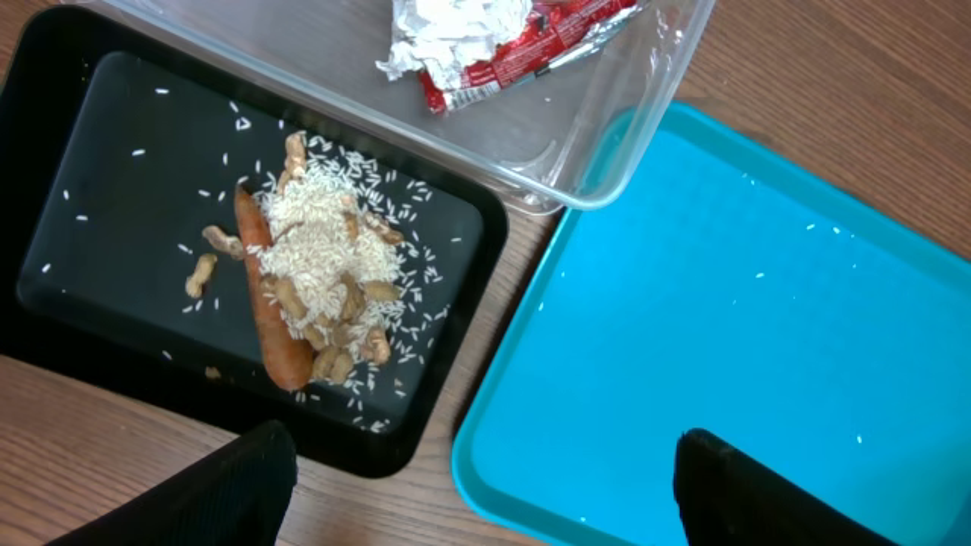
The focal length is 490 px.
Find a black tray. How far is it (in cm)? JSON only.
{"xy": [93, 311], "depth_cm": 30.1}
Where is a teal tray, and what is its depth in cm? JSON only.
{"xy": [744, 311], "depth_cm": 34.9}
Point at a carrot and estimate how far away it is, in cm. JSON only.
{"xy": [289, 354], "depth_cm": 29.3}
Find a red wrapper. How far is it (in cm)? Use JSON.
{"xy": [562, 21], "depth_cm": 28.4}
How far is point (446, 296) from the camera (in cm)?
32.3
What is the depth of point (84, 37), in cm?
27.7
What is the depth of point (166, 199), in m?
0.298
